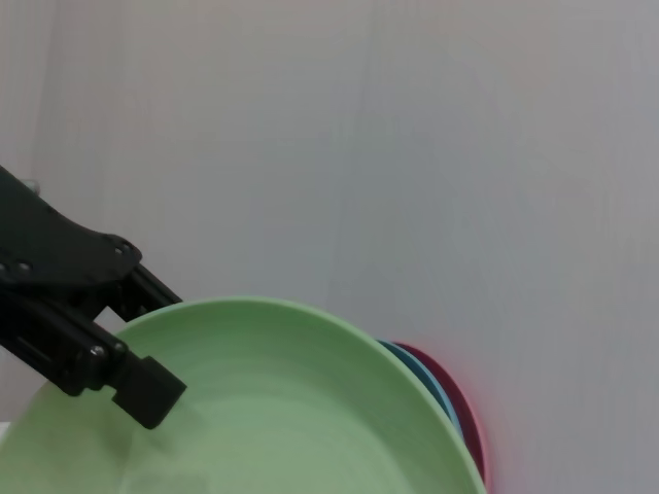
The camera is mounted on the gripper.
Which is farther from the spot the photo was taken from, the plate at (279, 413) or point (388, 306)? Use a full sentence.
Seen from the camera, of the plate at (279, 413) and point (388, 306) the further one is point (388, 306).
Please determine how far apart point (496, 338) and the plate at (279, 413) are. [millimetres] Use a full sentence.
distance from point (496, 338) to the plate at (279, 413) is roughly 256 mm
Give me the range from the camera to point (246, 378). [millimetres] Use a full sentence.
The camera sees point (246, 378) at a depth of 278 mm.
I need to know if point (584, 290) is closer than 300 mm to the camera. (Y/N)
N
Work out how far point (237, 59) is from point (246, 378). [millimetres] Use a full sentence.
Measured in 3D, the distance from point (237, 59) to point (246, 378) is 431 mm.
